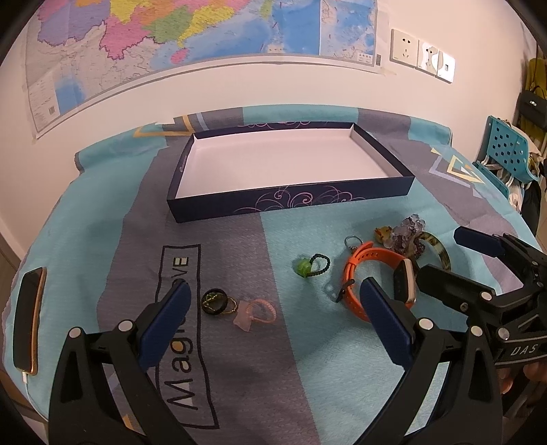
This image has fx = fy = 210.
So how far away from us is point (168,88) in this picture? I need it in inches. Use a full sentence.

The camera sees point (168,88) at a depth of 12.6 inches.

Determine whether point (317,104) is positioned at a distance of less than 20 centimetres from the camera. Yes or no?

No

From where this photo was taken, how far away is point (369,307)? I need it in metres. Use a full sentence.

Seen from the camera, point (369,307) lies at a depth of 0.095 metres.

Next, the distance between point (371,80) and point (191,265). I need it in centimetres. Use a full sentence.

From point (371,80) to point (191,265) it is 50.0 centimetres.

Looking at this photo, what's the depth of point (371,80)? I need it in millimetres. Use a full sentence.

The estimated depth of point (371,80) from the camera is 363 millimetres.

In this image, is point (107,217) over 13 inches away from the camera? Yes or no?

No

